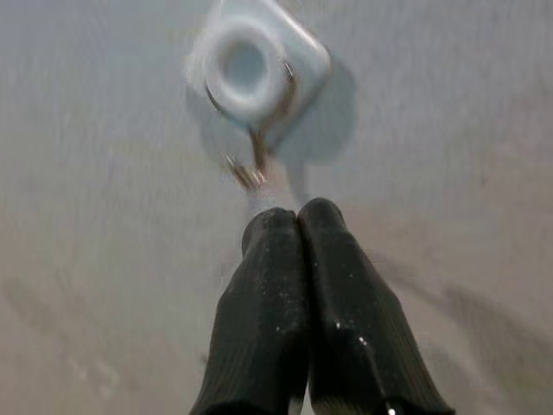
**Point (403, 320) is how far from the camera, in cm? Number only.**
6.2

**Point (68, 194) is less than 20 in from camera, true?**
yes

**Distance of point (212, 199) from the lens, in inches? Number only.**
6.2

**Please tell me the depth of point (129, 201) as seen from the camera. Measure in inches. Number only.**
7.1

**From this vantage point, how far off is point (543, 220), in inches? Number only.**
4.2

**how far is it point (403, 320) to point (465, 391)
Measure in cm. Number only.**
11.3

